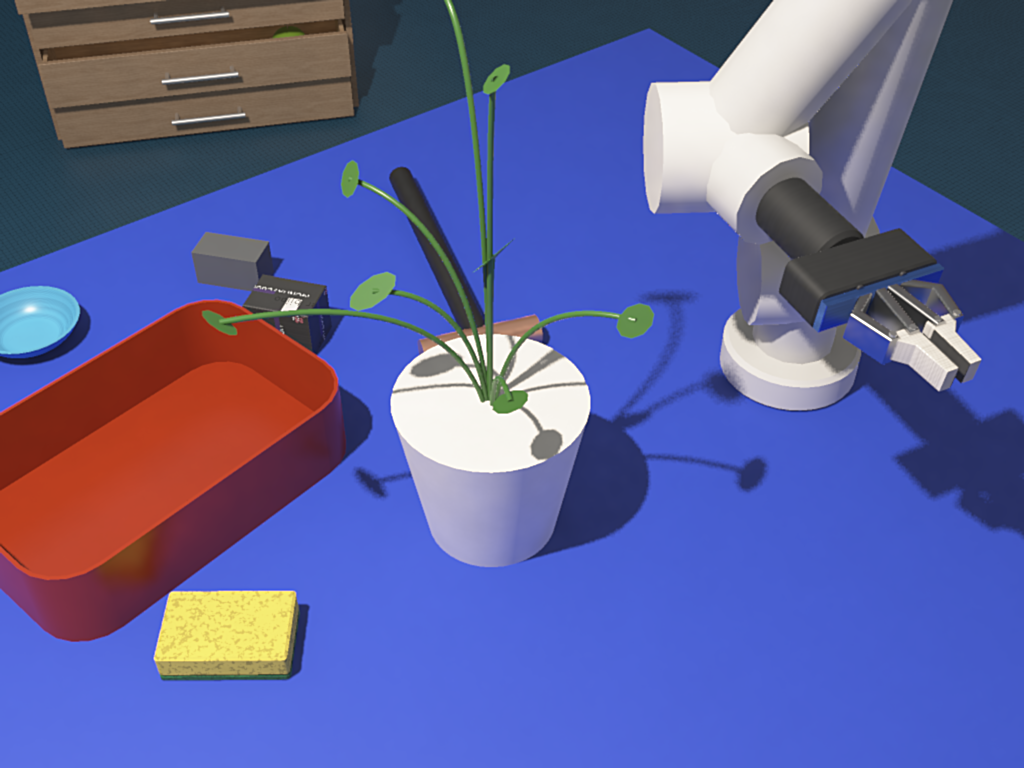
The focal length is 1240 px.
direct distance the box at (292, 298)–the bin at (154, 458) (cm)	19
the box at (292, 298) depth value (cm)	111
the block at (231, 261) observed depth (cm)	117
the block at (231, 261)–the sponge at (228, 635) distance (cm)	43
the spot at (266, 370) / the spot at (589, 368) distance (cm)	29
